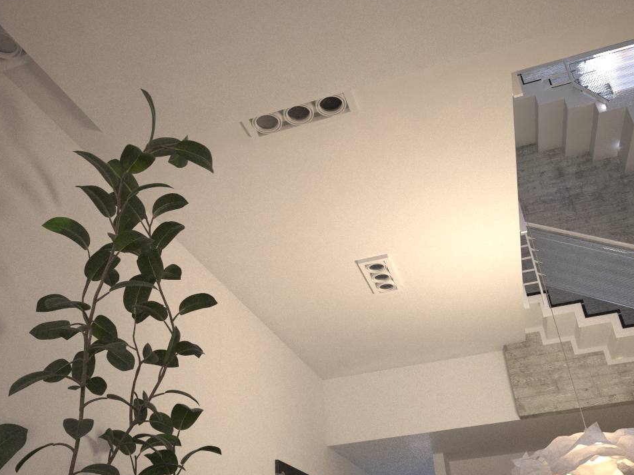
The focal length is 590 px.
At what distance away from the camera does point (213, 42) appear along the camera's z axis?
112 inches

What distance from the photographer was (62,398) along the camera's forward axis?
2915 mm

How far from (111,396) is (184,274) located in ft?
7.65

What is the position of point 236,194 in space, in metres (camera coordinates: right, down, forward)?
(-0.55, -0.29, 4.04)

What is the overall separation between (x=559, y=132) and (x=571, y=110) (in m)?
0.61

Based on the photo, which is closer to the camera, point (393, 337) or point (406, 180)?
point (406, 180)

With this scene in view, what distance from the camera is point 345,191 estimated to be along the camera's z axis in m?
4.08

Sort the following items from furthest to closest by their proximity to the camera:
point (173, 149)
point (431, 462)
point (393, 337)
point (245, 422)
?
1. point (431, 462)
2. point (393, 337)
3. point (245, 422)
4. point (173, 149)

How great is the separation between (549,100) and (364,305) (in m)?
3.55

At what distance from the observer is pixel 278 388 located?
582 centimetres

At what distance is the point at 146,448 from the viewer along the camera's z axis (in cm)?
322

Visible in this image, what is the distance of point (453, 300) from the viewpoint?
564cm

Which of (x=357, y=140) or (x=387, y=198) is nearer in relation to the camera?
(x=357, y=140)

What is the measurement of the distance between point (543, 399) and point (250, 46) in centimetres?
513

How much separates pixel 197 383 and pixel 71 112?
6.72 feet

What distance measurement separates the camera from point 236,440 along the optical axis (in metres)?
4.66

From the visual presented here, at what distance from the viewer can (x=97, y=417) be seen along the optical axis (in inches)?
123

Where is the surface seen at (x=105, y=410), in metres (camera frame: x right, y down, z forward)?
(-1.16, 0.95, 3.20)

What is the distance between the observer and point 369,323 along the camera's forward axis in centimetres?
598

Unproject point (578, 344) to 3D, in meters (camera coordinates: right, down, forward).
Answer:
(2.83, 1.15, 6.31)

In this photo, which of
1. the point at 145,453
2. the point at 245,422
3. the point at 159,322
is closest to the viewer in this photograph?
the point at 145,453

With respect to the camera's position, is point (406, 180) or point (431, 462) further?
point (431, 462)

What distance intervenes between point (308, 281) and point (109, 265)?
3076 mm
